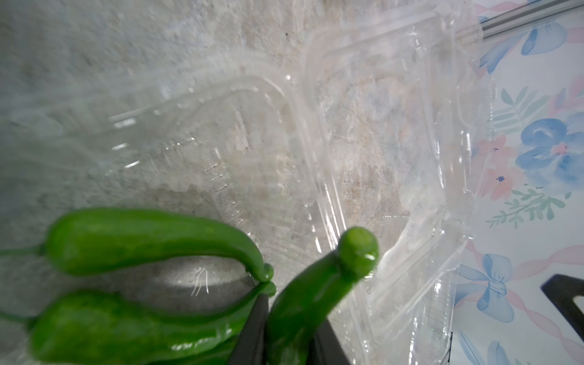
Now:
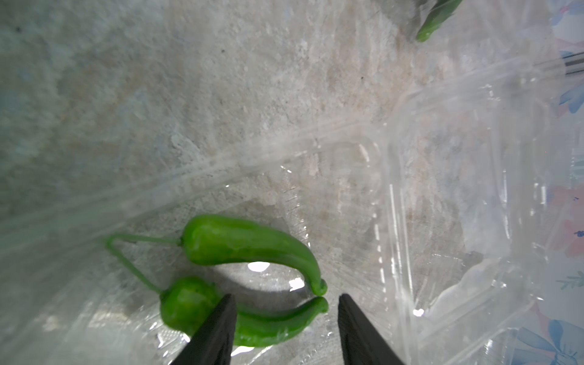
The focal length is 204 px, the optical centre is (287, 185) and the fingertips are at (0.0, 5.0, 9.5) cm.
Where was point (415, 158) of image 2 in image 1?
[355, 123]
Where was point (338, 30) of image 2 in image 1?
out of view
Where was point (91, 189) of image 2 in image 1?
out of view
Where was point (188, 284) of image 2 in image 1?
[71, 300]
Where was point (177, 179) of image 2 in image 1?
[31, 166]
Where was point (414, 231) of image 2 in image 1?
[363, 196]
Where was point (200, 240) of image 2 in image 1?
[72, 243]
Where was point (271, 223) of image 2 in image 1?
[195, 210]
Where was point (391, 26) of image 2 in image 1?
out of view
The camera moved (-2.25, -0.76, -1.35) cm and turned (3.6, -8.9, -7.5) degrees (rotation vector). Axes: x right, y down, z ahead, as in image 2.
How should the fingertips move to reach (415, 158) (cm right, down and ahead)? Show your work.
Same point in image 1: (355, 123)
Lens distortion: small
With the camera's turn undone = (355, 123) rotated by (-3.6, 8.9, 7.5) degrees = (398, 145)
Disparity in x = 398 - 415 = -17 px
Pixels from centre = 398 - 287 = 111 px
Depth = (focal length * move right - pixels from centre * move ahead) / disparity = (204 * (-2.25) - 111 * (-1.35)) / (-17) = (-459 - (-149.85)) / (-17) = -309.15 / (-17) = 18.2 cm
Right of the camera = (x - centre x) * depth / focal length = (415 - 287) * 18.2 / 204 = 11.4 cm
Down from the camera = (y - centre y) * depth / focal length = (158 - 185) * 18.2 / 204 = -2.4 cm
From the fingertips = (right, down, depth) - fingertips = (11.4, -2.4, 18.2) - (0.0, 5.0, 9.5) = (11.4, -7.4, 8.7) cm
Between the fingers? no
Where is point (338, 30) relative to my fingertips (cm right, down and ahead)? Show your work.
Same point in image 1: out of view, so can't triangulate
Depth ≈ 13.3 cm
Right of the camera ≈ 3.3 cm
Down from the camera ≈ -9.5 cm
From the fingertips = (right, down, depth) - fingertips = (3.3, -9.5, 13.3) - (0.0, 5.0, 9.5) = (3.3, -14.5, 3.8) cm
Between the fingers? no
